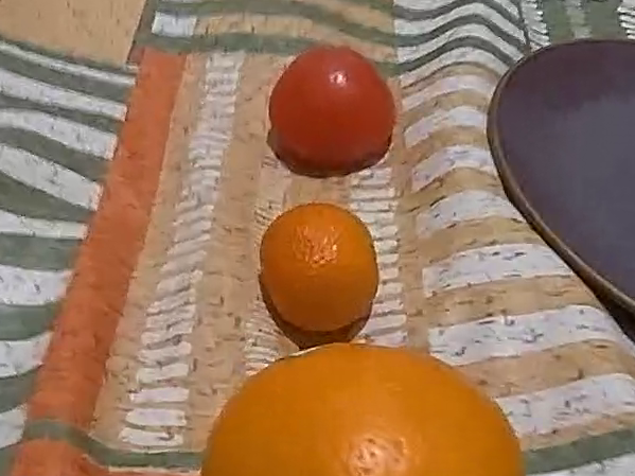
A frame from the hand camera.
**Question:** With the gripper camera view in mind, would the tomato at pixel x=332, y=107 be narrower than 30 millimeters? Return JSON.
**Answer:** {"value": false}

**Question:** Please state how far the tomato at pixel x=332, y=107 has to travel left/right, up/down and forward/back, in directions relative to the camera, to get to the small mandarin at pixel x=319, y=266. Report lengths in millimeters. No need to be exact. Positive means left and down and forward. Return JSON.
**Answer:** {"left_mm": 3, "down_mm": 62, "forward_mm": -49}

